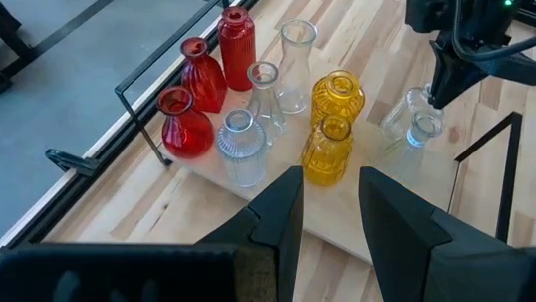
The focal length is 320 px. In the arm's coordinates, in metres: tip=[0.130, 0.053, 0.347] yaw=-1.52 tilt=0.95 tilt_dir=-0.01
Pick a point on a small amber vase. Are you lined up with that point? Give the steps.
Small amber vase: at (329, 143)
Going straight down, the gripper lands at: (291, 300)
Gap right in the image ≈ 0.035 m
Gap up in the image ≈ 0.147 m
Image right, in the arm's axes = (cos(yaw), sin(yaw)) = (cos(-1.52), sin(-1.52)) = (0.051, -0.999)
Image up, in the arm's axes = (-sin(yaw), cos(yaw)) = (0.999, 0.051)
Move = gap right × image right + gap up × image up = 0.035 × (0.051, -0.999) + 0.147 × (0.999, 0.051) = (0.149, -0.027) m
Goal = tip + move = (0.130, 0.053) + (0.149, -0.027) = (0.279, 0.026) m
Distance to move = √(0.149² + (-0.027)²) = 0.151 m
Lined up (within 0.02 m)? 0.151 ≥ 0.02, so no
